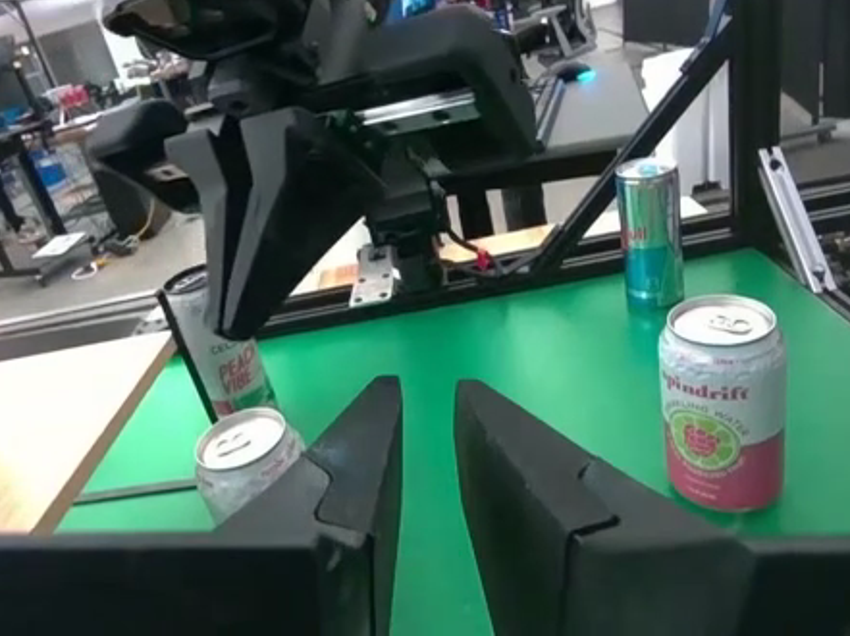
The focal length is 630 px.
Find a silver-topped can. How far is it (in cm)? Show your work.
Location: (646, 176)
Edge pixels: (646, 158), (656, 306)
Span in the image = √((656 − 646)² + (306 − 158)²) = 148 px
Real span ≈ 13.9 cm
Depth = focal length × real span ÷ span in the image = 630 × 13.9 ÷ 148 = 59.2 cm
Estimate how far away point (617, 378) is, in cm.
52.2
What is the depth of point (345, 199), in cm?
24.1
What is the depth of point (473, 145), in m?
0.23
